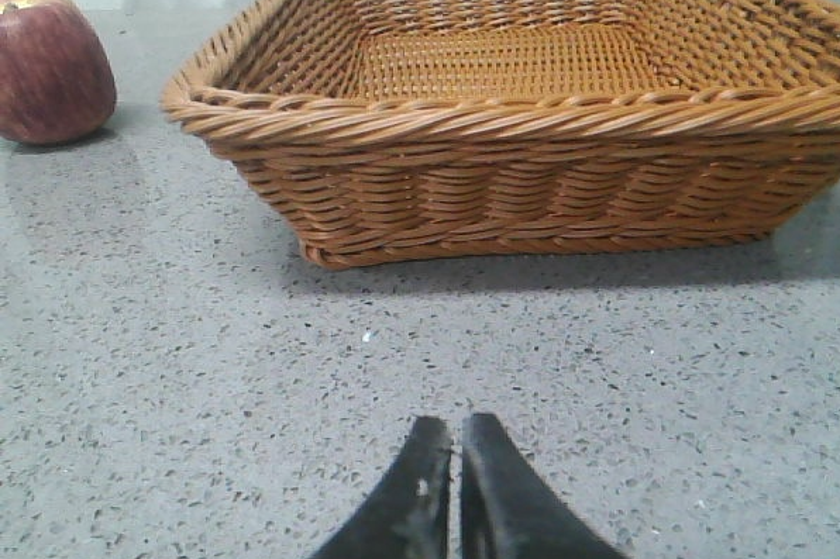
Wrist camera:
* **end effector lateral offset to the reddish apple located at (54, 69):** left 18.0 centimetres
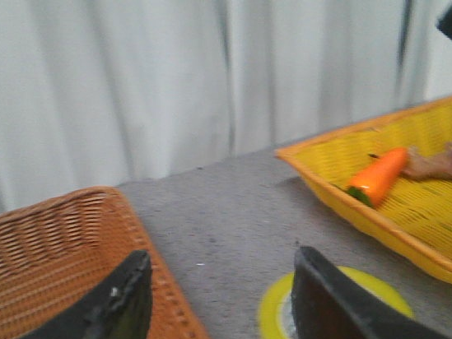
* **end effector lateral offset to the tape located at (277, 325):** right 4.6 centimetres
